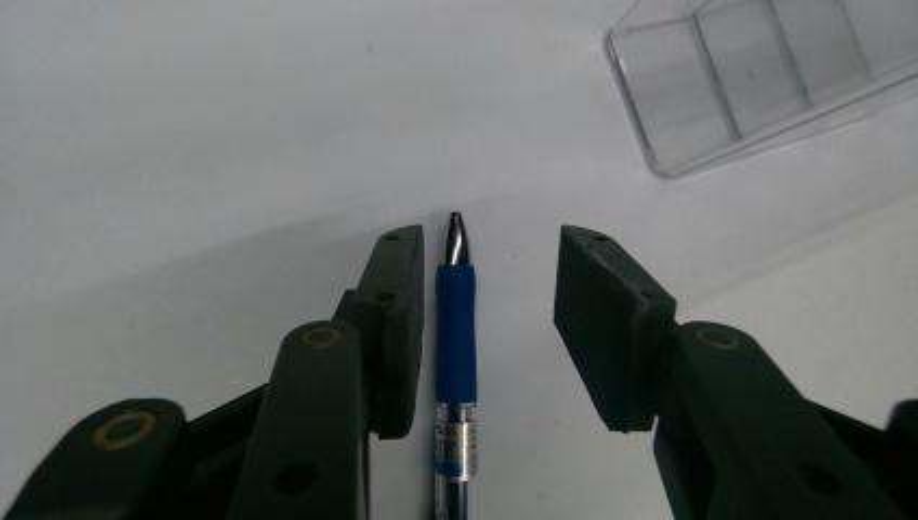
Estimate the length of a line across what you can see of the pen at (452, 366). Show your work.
Actual span ≈ 1.1 cm
Edges: (436, 366), (475, 366)
Span in pixels = 475 - 436 = 39 px
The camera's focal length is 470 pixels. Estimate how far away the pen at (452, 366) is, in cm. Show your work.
Depth = focal length × actual span / span in pixels = 470 × 1.1 / 39 = 13.3 cm
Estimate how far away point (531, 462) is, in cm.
14.5
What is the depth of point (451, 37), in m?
0.157
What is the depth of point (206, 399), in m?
0.125
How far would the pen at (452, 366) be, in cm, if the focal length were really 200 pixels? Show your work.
Depth = focal length × actual span / span in pixels = 200 × 1.1 / 39 = 5.6 cm
